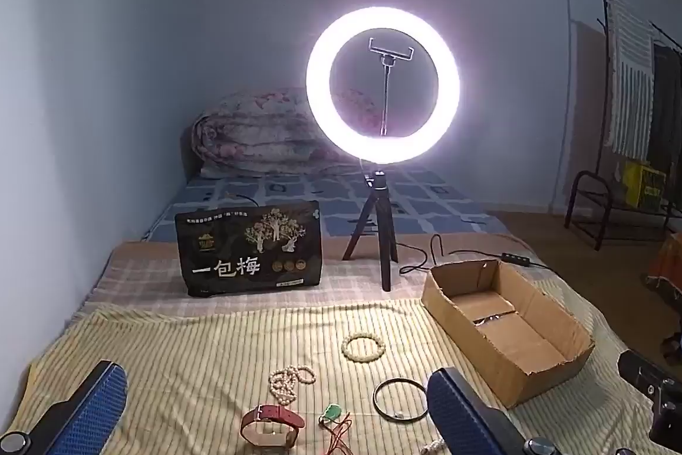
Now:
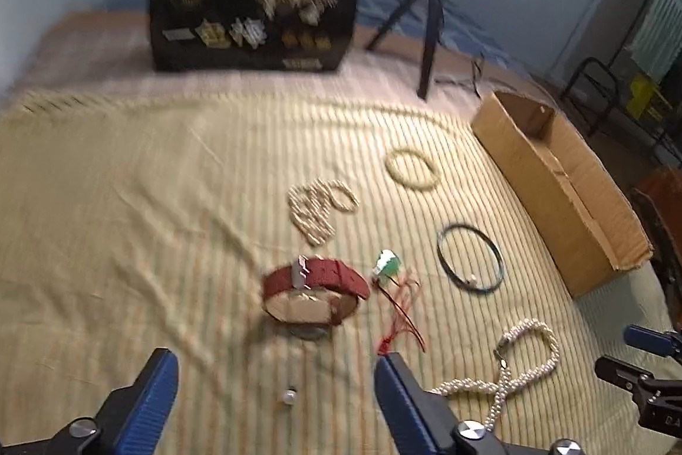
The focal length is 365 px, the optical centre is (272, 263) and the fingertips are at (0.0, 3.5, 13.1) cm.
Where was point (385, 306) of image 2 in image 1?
[328, 437]
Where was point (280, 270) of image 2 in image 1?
[249, 412]
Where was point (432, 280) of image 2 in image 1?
[366, 418]
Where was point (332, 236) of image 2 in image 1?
[295, 398]
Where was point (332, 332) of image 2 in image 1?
[288, 452]
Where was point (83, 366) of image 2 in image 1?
out of view
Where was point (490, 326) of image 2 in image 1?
[415, 443]
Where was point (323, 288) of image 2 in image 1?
[270, 420]
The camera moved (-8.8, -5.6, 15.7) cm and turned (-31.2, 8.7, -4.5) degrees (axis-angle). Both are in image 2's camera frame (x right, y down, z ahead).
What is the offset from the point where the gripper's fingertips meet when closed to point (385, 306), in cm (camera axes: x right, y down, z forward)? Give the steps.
Match in image 1: (328, 437)
Lens distortion: noticeable, but triangulation still works here
Corrected for the turn = (328, 437) rotated by (31.2, -8.7, 4.5) degrees = (263, 227)
Parallax in x = 263 - 385 = -122 px
Pixels from centre = 263 - 272 = -9 px
Depth = (focal length * move right - pixels from centre * move ahead) / parallax = (365 * (-8.8) - (-9) * 15.7) / (-122) = (-3212 - (-141.3)) / (-122) = -3070.7 / (-122) = 25.2 cm
Right of the camera ~ 8.1 cm
Down from the camera ~ 3.1 cm
From the fingertips = (right, down, depth) - fingertips = (8.1, 3.1, 25.2) - (0.0, 3.5, 13.1) = (8.1, -0.4, 12.1) cm
Is that point where the fingertips would close? no
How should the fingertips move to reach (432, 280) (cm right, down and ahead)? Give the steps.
Match in image 1: (366, 418)
Lens distortion: noticeable, but triangulation still works here
Corrected for the turn = (366, 418) rotated by (31.2, -8.7, 4.5) degrees = (299, 213)
Parallax in x = 299 - 432 = -133 px
Pixels from centre = 299 - 272 = 27 px
Depth = (focal length * move right - pixels from centre * move ahead) / parallax = (365 * (-8.8) - 27 * 15.7) / (-133) = (-3212 - 423.9) / (-133) = -3635.9 / (-133) = 27.3 cm
Right of the camera ~ 12.9 cm
Down from the camera ~ 1.4 cm
From the fingertips = (right, down, depth) - fingertips = (12.9, 1.4, 27.3) - (0.0, 3.5, 13.1) = (12.9, -2.1, 14.2) cm
Is that point where the fingertips would close? no
